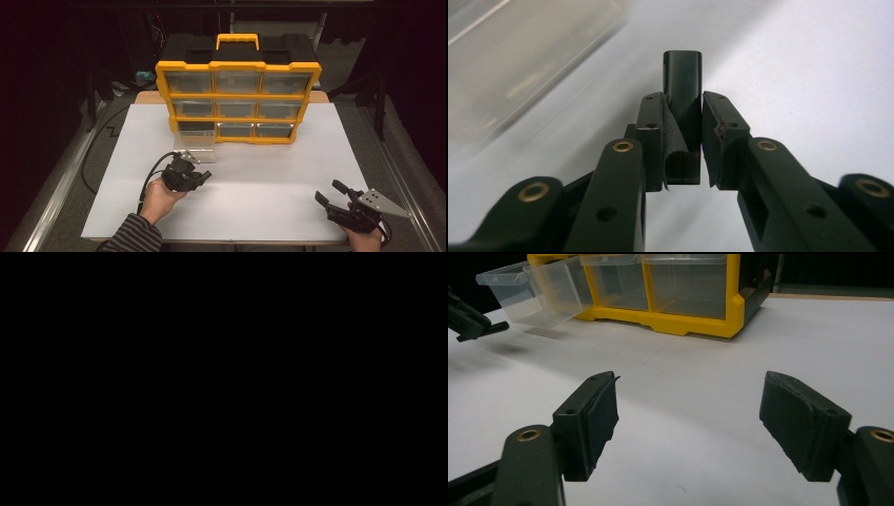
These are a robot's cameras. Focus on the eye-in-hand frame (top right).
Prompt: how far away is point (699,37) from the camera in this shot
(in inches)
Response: It's 6.6 in away.

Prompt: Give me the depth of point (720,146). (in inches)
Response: Close to 3.2 in.

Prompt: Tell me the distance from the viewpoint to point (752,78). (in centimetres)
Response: Looks like 16.4 cm.

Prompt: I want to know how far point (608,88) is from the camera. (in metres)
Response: Roughly 0.151 m.

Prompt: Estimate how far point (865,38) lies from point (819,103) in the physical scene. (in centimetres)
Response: Somewhere around 7.5 cm.

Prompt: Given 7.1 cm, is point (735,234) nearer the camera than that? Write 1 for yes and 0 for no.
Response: 0

